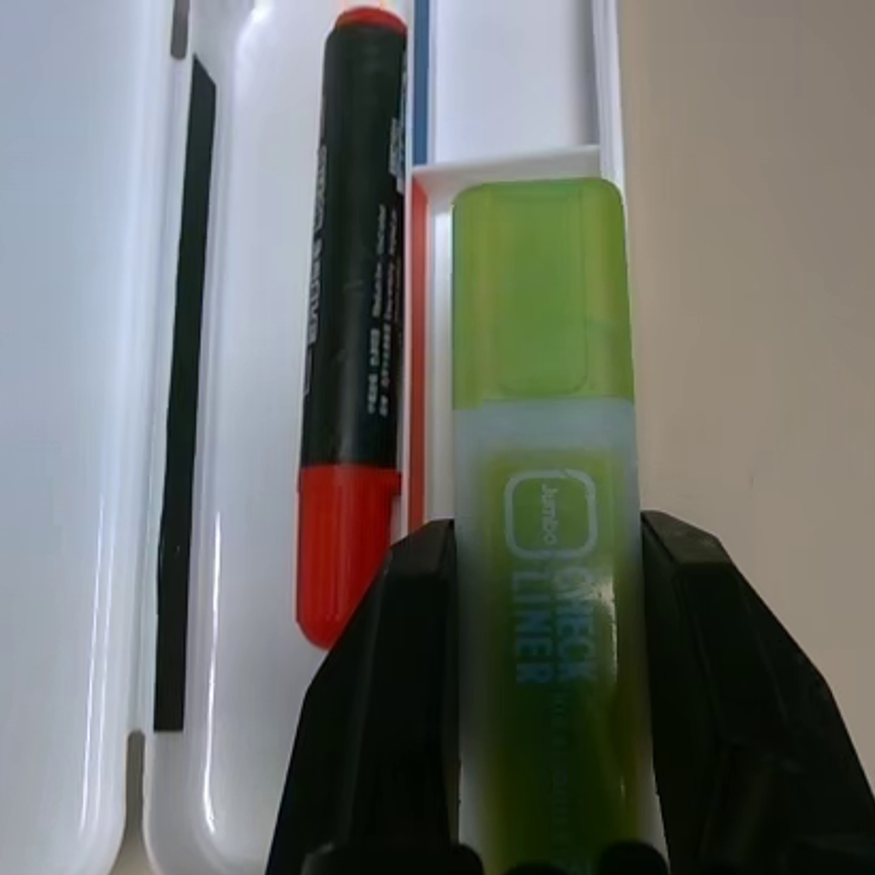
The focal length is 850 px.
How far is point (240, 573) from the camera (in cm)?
16.2
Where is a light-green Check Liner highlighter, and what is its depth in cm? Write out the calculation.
Location: (547, 481)
Edges: (457, 536), (638, 528)
Apparent span = sqrt((638 - 457)^2 + (536 - 528)^2) = 181 px
Real span: about 2.3 cm
Depth = focal length * real span / apparent span = 850 * 2.3 / 181 = 10.8 cm
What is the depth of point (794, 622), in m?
0.148
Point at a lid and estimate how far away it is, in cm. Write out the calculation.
Location: (541, 293)
Edges: (456, 297), (626, 287)
Apparent span = sqrt((626 - 456)^2 + (297 - 287)^2) = 170 px
Real span: about 2.3 cm
Depth = focal length * real span / apparent span = 850 * 2.3 / 170 = 11.5 cm
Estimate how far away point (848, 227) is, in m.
0.159
